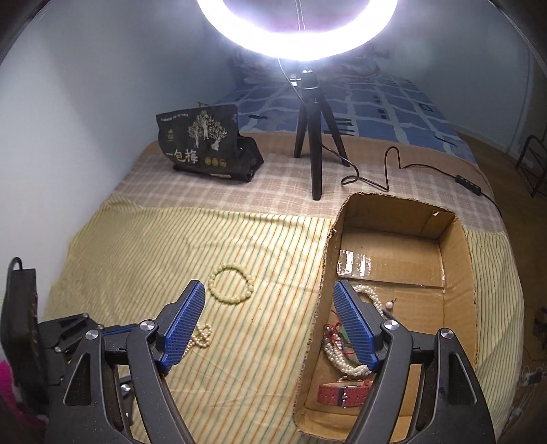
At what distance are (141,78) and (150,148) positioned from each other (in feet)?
0.81

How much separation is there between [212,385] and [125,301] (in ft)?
0.63

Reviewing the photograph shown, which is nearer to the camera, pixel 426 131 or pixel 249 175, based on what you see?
pixel 249 175

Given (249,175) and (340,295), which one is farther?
(249,175)

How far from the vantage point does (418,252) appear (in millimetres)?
228

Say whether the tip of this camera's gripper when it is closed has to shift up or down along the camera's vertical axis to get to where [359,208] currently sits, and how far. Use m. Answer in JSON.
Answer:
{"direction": "up", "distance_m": 0.060}

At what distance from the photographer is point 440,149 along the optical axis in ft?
1.27

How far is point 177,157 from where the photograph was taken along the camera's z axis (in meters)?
0.41

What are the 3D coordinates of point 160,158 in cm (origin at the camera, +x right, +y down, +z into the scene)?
(-30.3, -19.1, 51.3)

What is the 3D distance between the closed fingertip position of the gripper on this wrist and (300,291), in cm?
12.3

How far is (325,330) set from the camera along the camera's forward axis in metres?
0.20

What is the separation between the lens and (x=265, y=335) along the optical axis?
21.3cm

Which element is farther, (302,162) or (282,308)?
(302,162)

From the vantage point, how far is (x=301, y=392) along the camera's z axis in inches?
5.18

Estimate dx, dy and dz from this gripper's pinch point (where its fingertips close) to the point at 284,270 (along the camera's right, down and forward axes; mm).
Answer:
(19, 18, 131)

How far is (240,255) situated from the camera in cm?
28.5

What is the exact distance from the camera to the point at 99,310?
0.26 metres

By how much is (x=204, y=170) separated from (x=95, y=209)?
350 millimetres

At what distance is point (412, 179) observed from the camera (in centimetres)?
32.0

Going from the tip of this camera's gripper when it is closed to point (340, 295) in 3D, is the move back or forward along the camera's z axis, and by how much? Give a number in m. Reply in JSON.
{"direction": "back", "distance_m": 0.026}

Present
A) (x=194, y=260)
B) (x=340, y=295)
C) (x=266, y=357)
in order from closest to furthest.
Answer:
(x=340, y=295) < (x=266, y=357) < (x=194, y=260)

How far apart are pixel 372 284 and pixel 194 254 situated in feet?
0.81

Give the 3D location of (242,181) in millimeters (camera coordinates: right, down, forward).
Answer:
(-49, -84, 385)

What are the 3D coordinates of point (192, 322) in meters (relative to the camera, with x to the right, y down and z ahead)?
(-0.037, 0.047, 0.090)

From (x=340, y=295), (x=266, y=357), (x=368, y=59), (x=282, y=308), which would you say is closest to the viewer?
(x=340, y=295)

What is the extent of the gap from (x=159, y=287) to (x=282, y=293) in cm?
18.2

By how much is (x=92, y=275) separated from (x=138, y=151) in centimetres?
41.1
